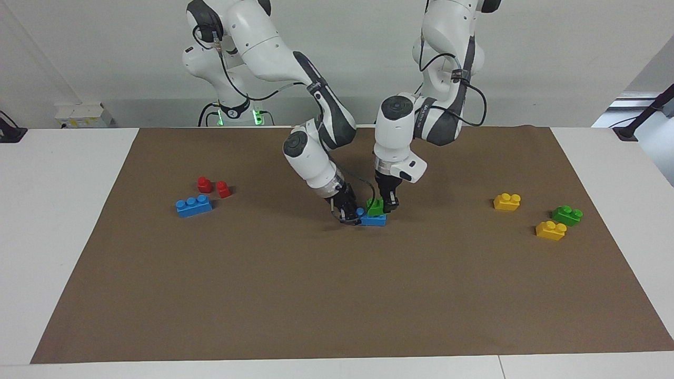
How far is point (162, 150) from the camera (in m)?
1.159
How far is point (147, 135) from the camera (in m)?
1.203
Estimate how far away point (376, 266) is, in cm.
92.2
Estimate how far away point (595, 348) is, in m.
0.810
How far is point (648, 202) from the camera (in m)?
1.078
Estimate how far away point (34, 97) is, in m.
1.795
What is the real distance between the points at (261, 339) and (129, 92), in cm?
167.4
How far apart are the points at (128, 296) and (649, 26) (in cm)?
253.0
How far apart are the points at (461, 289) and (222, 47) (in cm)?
101.2
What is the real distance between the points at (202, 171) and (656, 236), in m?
1.472
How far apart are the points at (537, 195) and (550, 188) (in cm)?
6.8
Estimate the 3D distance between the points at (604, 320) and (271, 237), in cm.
92.8
